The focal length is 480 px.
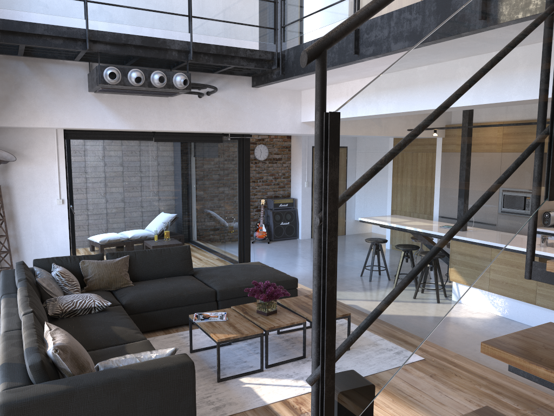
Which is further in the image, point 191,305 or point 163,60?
point 163,60

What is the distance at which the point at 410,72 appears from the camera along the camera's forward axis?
109 cm

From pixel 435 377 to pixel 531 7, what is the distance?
320 centimetres

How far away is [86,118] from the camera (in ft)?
18.3

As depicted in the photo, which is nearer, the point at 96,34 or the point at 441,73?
the point at 441,73

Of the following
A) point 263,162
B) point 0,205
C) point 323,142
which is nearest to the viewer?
point 323,142

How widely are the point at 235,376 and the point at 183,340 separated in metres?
0.95

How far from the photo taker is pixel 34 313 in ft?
10.9

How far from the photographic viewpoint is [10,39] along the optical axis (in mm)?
4547

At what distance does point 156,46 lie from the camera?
5.17 metres

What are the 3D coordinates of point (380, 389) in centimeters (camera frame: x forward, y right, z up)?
(116, 25, -42)

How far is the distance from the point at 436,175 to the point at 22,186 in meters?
5.66

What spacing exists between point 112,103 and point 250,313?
314 cm

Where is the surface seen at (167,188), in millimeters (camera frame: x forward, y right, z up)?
(7056, -1603, 391)

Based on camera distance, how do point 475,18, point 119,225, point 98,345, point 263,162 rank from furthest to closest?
point 263,162, point 119,225, point 98,345, point 475,18

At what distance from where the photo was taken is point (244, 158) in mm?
7200

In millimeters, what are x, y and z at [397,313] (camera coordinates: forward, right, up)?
(1160, 291, -237)

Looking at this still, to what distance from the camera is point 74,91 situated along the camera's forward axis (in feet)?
18.0

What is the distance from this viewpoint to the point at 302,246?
33.4 feet

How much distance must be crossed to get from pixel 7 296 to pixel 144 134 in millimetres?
2970

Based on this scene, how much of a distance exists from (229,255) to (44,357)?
15.7ft

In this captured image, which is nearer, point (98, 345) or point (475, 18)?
point (475, 18)

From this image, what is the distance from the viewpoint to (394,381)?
377cm
